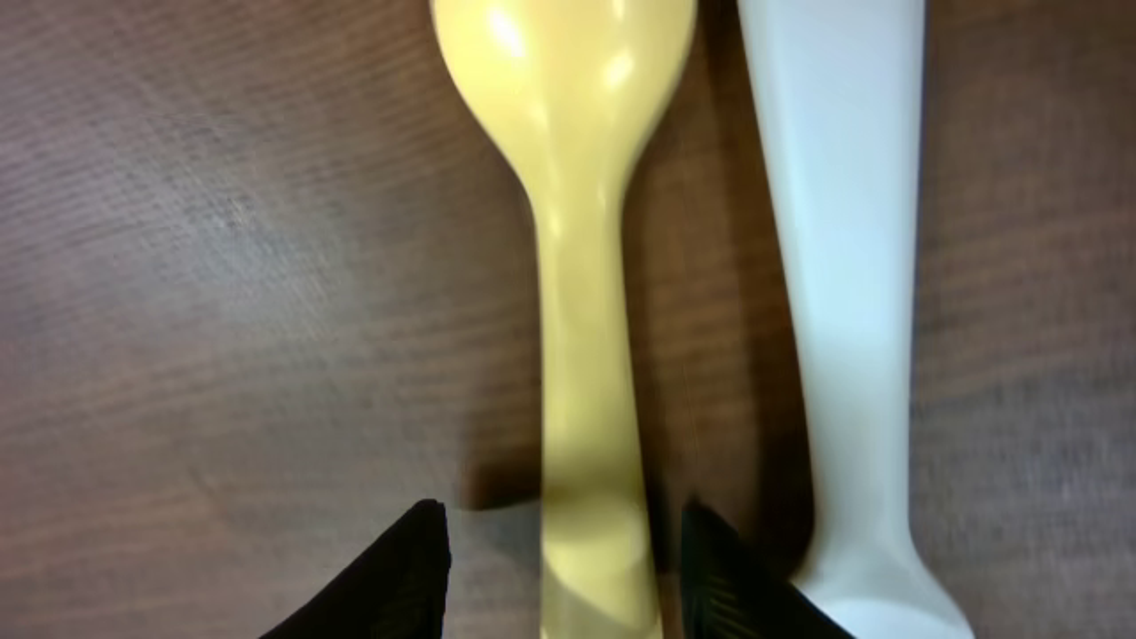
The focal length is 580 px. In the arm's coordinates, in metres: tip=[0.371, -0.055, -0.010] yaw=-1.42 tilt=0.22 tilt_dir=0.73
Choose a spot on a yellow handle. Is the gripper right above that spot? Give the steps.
Yellow handle: pixel (597, 575)
Where the gripper would land: (561, 529)
Error right in the picture: about 0.006 m
Error up in the picture: about -0.006 m
Picture right, in the arm's axes = (cos(yaw), sin(yaw)) = (cos(-1.42), sin(-1.42)) = (0.150, -0.989)
Picture up, in the arm's axes = (-sin(yaw), cos(yaw)) = (0.989, 0.150)
Move = error right * picture right + error up * picture up = 0.006 * (0.150, -0.989) + (-0.006) * (0.989, 0.150) = (-0.005, -0.007) m
New position = tip + move = (0.371, -0.055) + (-0.005, -0.007) = (0.366, -0.062) m
Distance to move = sqrt((-0.005)^2 + (-0.007)^2) = 0.009 m
Lined up (within 0.02 m)? 0.009 < 0.02, so yes
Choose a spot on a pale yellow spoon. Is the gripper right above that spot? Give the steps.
Pale yellow spoon: pixel (565, 64)
Where the gripper would land: (561, 529)
Error right in the picture: about 0.001 m
Error up in the picture: about 0.071 m
Picture right, in the arm's axes = (cos(yaw), sin(yaw)) = (cos(-1.42), sin(-1.42)) = (0.150, -0.989)
Picture up, in the arm's axes = (-sin(yaw), cos(yaw)) = (0.989, 0.150)
Move = error right * picture right + error up * picture up = 0.001 * (0.150, -0.989) + 0.071 * (0.989, 0.150) = (0.070, 0.010) m
New position = tip + move = (0.371, -0.055) + (0.070, 0.010) = (0.441, -0.045) m
Distance to move = sqrt(0.070^2 + 0.010^2) = 0.071 m
Lined up (within 0.02 m)? 0.071 >= 0.02, so no
